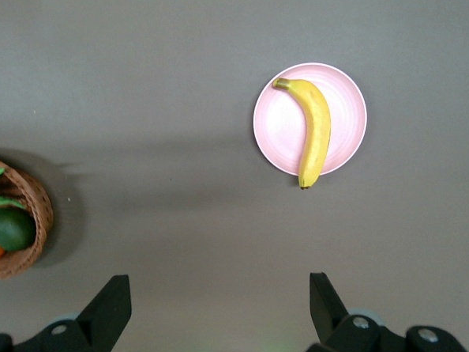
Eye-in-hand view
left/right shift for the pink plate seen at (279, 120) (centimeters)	8.6 right
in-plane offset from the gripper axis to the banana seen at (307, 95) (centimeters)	12.6 right, 13.9 up
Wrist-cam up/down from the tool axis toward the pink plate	up
